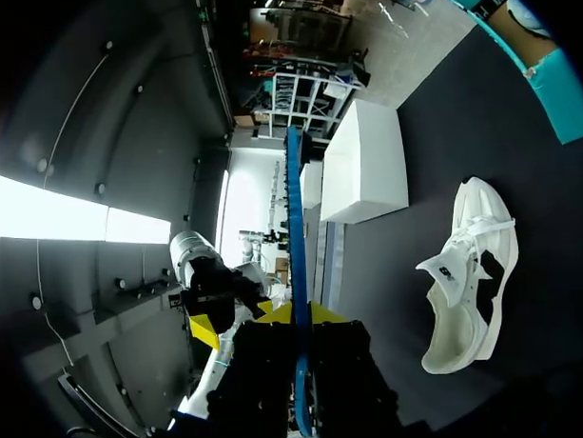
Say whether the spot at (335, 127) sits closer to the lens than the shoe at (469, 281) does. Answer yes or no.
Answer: No.
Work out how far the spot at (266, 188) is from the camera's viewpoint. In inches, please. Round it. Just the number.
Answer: 185
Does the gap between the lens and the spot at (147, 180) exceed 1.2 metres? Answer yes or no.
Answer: Yes.
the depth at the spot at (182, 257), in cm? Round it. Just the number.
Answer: 31
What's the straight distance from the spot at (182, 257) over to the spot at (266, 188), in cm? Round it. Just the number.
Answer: 448
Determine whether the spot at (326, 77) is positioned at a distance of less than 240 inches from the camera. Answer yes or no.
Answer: Yes.
